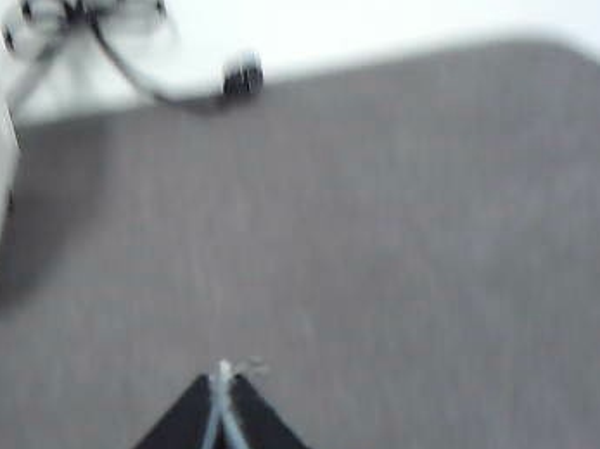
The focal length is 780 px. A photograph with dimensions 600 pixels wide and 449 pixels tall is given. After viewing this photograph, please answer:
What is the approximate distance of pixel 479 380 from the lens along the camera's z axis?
32.3cm

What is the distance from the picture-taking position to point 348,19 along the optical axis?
30.86 inches

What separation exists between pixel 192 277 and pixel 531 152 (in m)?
0.249

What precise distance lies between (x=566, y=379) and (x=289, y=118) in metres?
0.348

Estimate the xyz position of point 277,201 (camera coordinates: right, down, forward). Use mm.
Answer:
(-14, -14, 481)

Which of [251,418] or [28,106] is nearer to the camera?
[251,418]

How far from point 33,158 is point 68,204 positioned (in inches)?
4.59

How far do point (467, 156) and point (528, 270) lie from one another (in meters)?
0.151

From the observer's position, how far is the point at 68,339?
1.184 ft

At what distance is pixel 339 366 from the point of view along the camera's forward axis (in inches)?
13.27

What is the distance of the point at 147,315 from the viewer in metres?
0.377

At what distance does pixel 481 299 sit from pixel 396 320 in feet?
0.137

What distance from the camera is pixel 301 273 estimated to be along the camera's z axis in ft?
1.325

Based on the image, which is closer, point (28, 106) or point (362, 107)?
point (362, 107)

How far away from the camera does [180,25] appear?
742mm

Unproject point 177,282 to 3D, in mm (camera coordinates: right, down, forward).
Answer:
(-64, 30, 402)

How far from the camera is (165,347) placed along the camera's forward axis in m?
0.355

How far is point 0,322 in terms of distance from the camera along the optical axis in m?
0.371

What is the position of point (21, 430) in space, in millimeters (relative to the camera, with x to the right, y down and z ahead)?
(-114, 85, 310)

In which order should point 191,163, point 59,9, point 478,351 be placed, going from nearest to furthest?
1. point 478,351
2. point 191,163
3. point 59,9

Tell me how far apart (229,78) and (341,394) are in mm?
373

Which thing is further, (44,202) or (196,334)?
(44,202)

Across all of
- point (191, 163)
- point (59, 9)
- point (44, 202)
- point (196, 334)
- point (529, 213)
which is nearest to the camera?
point (196, 334)
